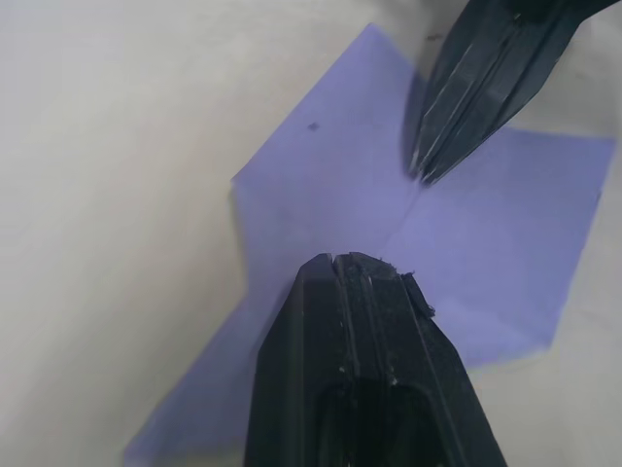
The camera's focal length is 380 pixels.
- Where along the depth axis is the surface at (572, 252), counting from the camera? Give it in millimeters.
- around 108 mm
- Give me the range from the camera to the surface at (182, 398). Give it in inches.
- around 3.2 in
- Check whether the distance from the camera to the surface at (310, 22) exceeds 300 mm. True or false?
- false
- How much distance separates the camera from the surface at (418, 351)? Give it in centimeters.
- around 6.1 cm
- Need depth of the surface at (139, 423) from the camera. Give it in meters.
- around 0.079 m
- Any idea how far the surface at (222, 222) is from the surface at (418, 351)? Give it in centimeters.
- around 6.0 cm
